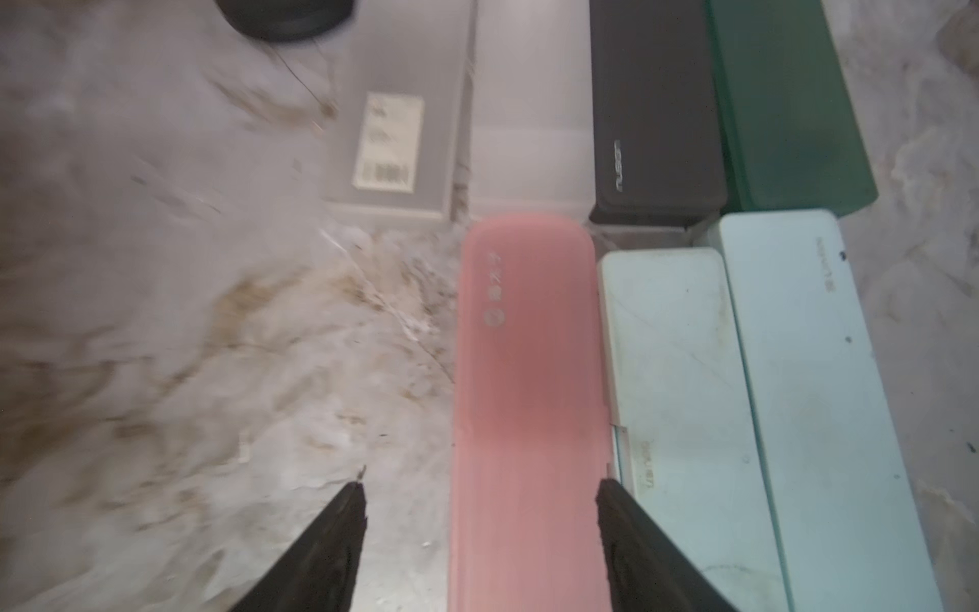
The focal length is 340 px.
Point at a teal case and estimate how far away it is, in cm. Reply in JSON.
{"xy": [681, 411], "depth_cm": 16.2}
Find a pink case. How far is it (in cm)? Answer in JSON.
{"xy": [532, 453], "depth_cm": 16.6}
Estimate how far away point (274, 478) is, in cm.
18.0
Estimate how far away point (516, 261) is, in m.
0.18
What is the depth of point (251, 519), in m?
0.18
